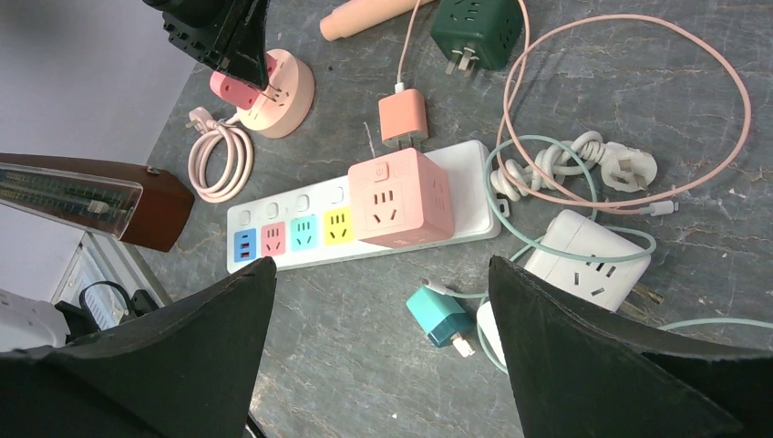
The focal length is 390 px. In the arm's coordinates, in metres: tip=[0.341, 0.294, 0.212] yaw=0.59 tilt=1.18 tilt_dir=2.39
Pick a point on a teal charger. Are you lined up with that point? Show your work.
Teal charger: at (444, 319)
Spot straight below the gripper: (501, 290)
Error right in the image ≈ -0.035 m
Error up in the image ≈ -0.022 m
Image right, in the arm's axes = (cos(yaw), sin(yaw)) = (cos(0.59), sin(0.59)) = (0.831, 0.556)
Image up, in the arm's axes = (-sin(yaw), cos(yaw)) = (-0.556, 0.831)
Move = error right · image right + error up · image up = -0.035 · (0.831, 0.556) + (-0.022) · (-0.556, 0.831) = (-0.017, -0.038) m
Target = tip + move = (0.341, 0.294) + (-0.017, -0.038) = (0.324, 0.256) m
Length of the move = √((-0.017)² + (-0.038)²) = 0.042 m
Lined up (within 0.02 m)? 0.042 ≥ 0.02, so no
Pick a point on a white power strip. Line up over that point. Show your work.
White power strip: at (283, 224)
Spot straight below the gripper: (501, 290)
Error right in the image ≈ -0.211 m
Error up in the image ≈ 0.073 m
Image right, in the arm's axes = (cos(yaw), sin(yaw)) = (cos(0.59), sin(0.59)) = (0.831, 0.556)
Image up, in the arm's axes = (-sin(yaw), cos(yaw)) = (-0.556, 0.831)
Move = error right · image right + error up · image up = -0.211 · (0.831, 0.556) + 0.073 · (-0.556, 0.831) = (-0.216, -0.057) m
Target = tip + move = (0.341, 0.294) + (-0.216, -0.057) = (0.125, 0.237) m
Length of the move = √((-0.216)² + (-0.057)²) = 0.223 m
Lined up already (within 0.02 m)? 0.223 ≥ 0.02, so no
